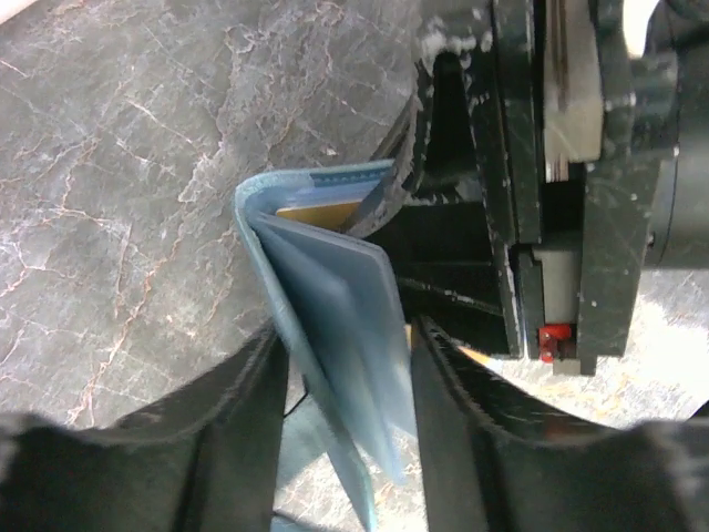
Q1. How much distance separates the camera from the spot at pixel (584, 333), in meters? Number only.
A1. 0.106

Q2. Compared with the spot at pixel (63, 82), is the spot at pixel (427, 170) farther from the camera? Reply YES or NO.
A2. NO.

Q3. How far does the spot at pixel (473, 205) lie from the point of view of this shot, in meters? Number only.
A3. 0.112

